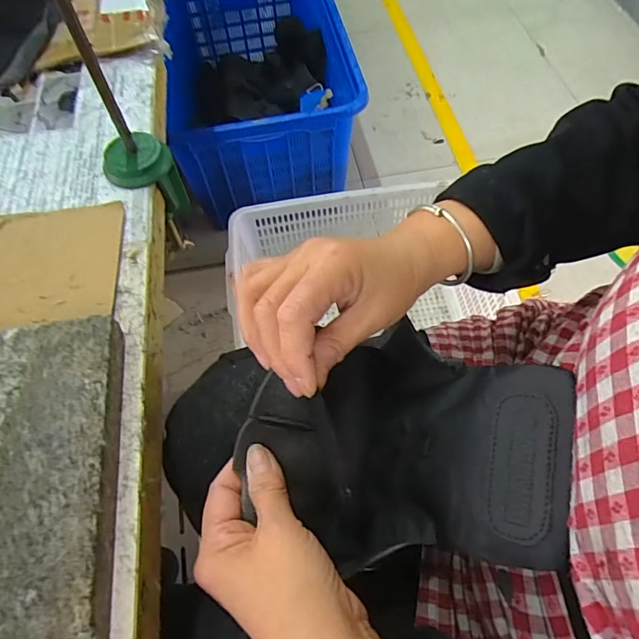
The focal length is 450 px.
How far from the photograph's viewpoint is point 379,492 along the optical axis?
0.965ft

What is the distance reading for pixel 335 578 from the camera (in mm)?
240

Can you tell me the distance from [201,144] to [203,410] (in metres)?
0.842

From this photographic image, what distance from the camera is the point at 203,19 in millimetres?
1473

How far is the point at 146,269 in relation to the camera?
1.234 feet

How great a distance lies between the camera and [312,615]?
0.222m

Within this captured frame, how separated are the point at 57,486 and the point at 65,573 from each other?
0.155ft

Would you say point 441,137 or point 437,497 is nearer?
point 437,497

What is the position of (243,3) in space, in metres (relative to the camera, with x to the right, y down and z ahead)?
(-0.241, -1.011, 1.452)

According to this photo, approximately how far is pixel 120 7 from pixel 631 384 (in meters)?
0.672

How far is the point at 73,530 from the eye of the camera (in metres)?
0.254

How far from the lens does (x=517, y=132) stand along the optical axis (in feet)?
5.242

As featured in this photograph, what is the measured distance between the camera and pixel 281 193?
124.2cm

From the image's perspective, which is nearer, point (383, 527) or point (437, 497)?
point (437, 497)

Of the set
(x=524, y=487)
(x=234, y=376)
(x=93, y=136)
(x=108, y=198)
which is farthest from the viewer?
(x=93, y=136)

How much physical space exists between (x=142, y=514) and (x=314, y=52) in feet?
4.664

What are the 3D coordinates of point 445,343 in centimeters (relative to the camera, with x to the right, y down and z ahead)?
(11.0, 2.1, 39.7)

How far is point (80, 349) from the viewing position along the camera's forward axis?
310 mm

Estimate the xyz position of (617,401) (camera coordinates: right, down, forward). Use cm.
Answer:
(11.6, 3.2, 17.7)

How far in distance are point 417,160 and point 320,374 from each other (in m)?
1.350

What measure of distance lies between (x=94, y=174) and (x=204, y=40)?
1.348m

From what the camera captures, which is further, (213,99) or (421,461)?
(213,99)

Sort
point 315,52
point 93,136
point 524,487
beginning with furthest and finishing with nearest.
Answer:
point 315,52 > point 93,136 > point 524,487
